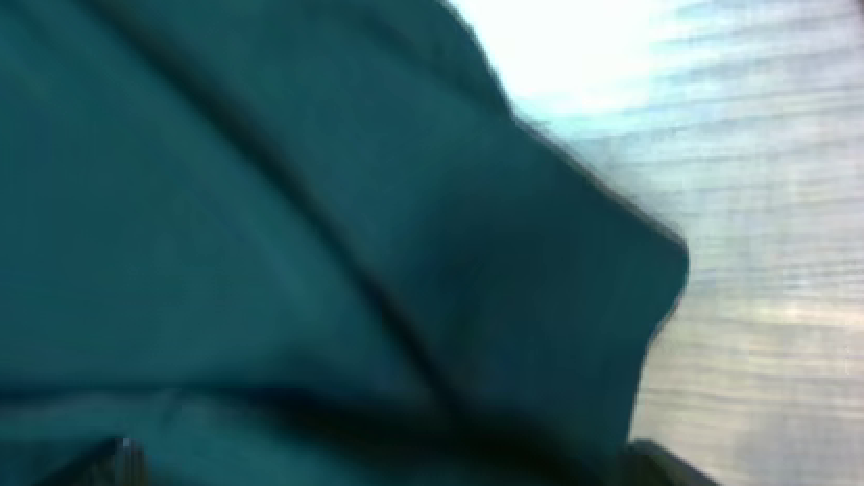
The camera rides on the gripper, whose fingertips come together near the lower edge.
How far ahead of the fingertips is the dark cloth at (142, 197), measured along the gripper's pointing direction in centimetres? 17.2 cm
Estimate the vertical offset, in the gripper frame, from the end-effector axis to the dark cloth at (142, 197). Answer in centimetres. down by 2.8 cm
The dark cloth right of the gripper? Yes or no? no
